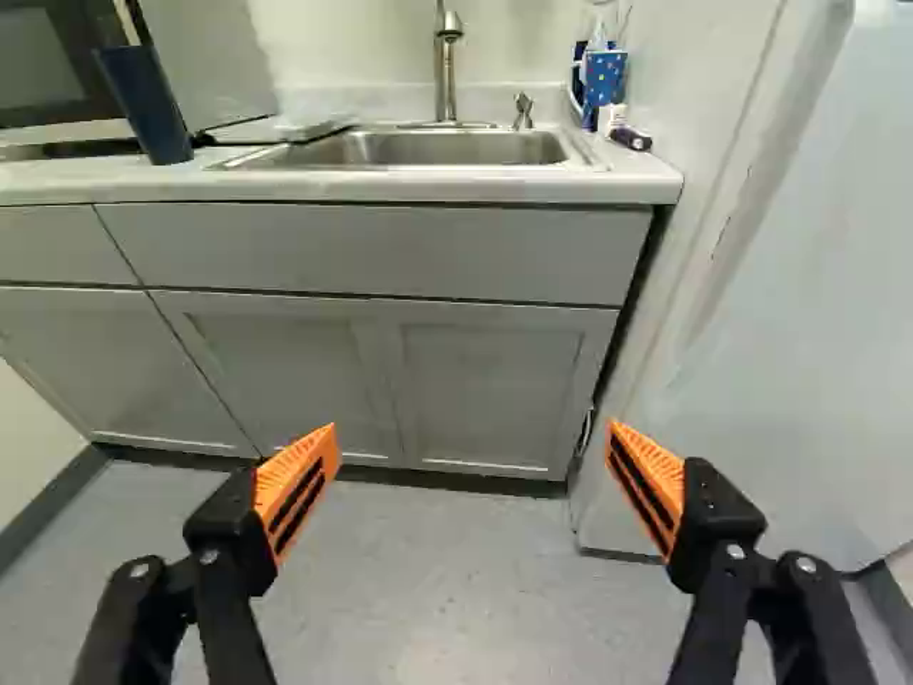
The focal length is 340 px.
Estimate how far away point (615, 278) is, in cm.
53.7
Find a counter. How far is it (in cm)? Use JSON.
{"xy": [343, 183], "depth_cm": 49.0}
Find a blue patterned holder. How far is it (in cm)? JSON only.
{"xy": [602, 84], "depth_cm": 71.8}
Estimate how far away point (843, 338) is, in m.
0.398
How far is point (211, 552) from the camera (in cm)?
10.1
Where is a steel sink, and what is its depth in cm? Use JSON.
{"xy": [430, 147], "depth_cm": 84.0}
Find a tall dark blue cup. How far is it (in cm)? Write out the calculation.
Pixel: (141, 106)
Edge pixels: (124, 113), (170, 92)
Size in pixels = sqrt((170 - 124)^2 + (113 - 92)^2) = 51 px
Actual size ≈ 7.8 cm
Distance = focal length * actual size / size in pixels = 340 * 7.8 / 51 = 52.0 cm
